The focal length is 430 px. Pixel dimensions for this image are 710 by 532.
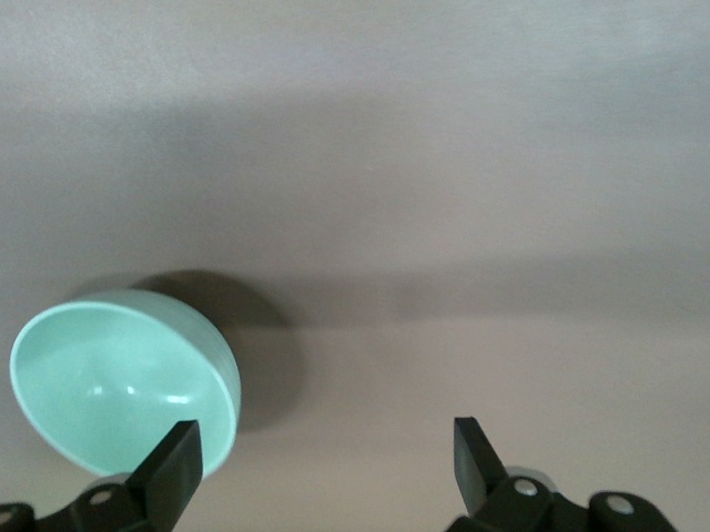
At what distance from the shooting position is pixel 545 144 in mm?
217

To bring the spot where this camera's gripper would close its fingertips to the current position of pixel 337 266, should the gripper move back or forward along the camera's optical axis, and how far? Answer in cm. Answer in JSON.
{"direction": "forward", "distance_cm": 9.7}

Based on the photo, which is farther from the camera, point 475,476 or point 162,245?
point 162,245

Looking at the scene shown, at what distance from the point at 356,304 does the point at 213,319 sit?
0.098 meters

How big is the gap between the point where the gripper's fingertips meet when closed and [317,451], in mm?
181

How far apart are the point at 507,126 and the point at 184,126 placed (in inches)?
6.78

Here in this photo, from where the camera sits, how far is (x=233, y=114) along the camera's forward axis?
0.230m

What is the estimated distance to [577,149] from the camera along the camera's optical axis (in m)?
0.217

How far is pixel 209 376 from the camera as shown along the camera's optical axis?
287 mm

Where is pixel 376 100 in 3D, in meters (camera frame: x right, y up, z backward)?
(0.010, 0.085, -0.218)

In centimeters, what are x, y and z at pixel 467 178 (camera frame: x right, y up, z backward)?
(5.9, 4.8, -23.0)

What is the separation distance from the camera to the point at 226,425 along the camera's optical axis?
10.23 inches

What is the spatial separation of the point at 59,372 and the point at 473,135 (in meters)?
0.283

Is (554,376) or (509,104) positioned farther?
(554,376)

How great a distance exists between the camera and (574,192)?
0.226 meters

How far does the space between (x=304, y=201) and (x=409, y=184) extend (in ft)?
0.198

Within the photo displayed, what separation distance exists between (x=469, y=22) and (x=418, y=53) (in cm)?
2.6

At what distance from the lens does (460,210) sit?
23.7 centimetres

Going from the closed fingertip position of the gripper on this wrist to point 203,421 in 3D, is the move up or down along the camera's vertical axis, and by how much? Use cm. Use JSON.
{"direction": "down", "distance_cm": 4.4}

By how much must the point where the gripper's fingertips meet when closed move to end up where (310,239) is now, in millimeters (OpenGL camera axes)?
(-17, 76, -91)

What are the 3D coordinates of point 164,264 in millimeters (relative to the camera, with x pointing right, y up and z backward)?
(-123, 2, -273)

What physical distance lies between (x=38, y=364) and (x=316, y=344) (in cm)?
16.6

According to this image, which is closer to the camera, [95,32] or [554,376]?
[95,32]

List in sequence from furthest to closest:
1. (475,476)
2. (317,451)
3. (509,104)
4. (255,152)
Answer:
1. (317,451)
2. (255,152)
3. (509,104)
4. (475,476)

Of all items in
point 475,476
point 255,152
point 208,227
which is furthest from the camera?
point 208,227

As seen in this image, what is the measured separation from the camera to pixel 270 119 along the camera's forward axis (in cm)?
22.9

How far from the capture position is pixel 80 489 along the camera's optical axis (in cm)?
37.5
